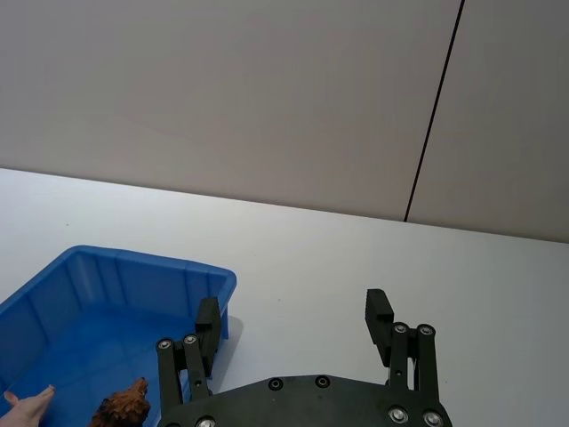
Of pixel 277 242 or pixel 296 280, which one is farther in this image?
pixel 277 242

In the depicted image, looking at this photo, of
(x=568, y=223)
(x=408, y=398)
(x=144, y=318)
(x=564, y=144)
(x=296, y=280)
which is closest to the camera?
(x=408, y=398)

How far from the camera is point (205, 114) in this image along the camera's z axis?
0.550 metres

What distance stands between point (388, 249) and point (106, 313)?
37.2 centimetres

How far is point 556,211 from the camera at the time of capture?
524 mm

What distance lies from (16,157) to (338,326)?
0.665 metres

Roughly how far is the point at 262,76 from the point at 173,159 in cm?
21.3

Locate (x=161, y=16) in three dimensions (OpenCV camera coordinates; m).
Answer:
(-0.171, -0.278, 0.489)

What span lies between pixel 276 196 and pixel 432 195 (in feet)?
0.823

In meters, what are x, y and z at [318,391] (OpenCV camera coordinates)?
(0.010, 0.052, 0.102)

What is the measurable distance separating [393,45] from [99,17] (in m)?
0.420

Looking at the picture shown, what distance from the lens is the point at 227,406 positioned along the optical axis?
0.324 feet

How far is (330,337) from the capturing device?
14.51 inches

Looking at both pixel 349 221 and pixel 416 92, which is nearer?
pixel 416 92

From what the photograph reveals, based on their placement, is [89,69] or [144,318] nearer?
[144,318]

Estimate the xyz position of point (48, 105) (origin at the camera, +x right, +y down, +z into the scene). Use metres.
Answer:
(-0.398, -0.184, 0.588)

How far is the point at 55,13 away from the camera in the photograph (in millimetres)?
512

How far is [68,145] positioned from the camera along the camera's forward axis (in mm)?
622

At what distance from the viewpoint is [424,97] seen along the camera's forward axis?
480 mm

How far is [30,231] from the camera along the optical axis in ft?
1.626

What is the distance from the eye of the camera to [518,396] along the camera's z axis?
0.320 metres

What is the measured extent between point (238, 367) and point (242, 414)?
0.255m

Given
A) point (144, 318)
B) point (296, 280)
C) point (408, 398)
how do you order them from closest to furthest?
point (408, 398), point (144, 318), point (296, 280)
